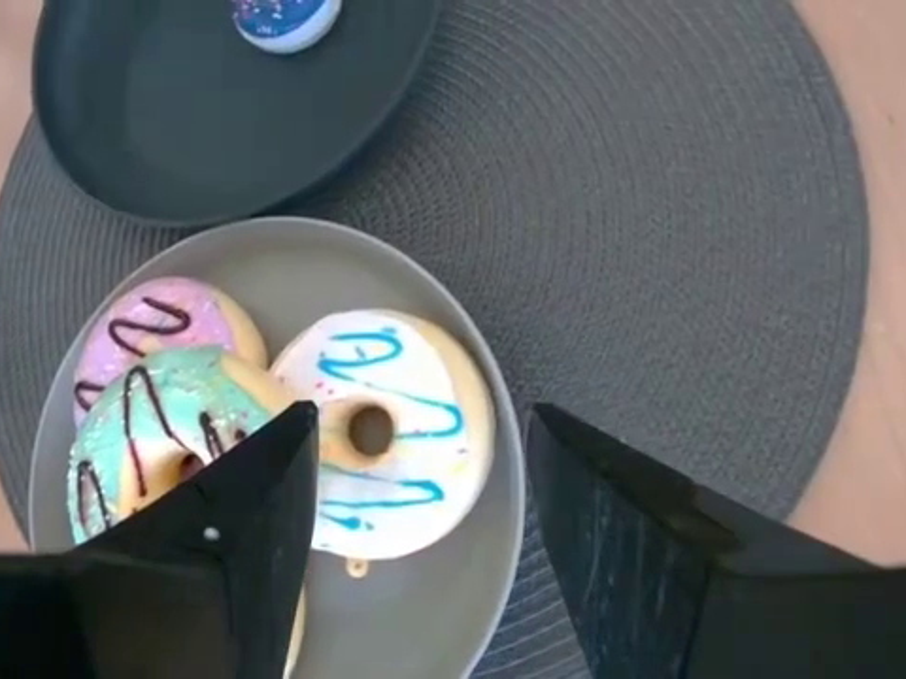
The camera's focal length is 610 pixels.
If the image's left-right axis were reversed, which side of the white donut at (376, 438) would the green donut at (170, 440) be on: left or right? right
From the camera's view, the space between the white donut at (376, 438) and the green donut at (170, 440) lies on which side of the white donut at (376, 438), right or left? left
Starting at the middle of the photo, does the path to the pink donut at (170, 325) head away from or towards the left border? towards
